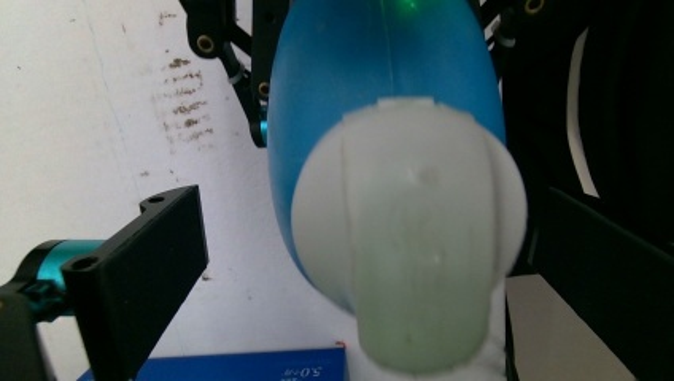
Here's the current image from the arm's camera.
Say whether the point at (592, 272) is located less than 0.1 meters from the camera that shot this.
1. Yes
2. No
1
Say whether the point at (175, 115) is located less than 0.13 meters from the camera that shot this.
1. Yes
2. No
2
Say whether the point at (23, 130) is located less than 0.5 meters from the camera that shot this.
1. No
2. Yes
2
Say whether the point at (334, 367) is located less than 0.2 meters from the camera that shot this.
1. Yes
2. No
2
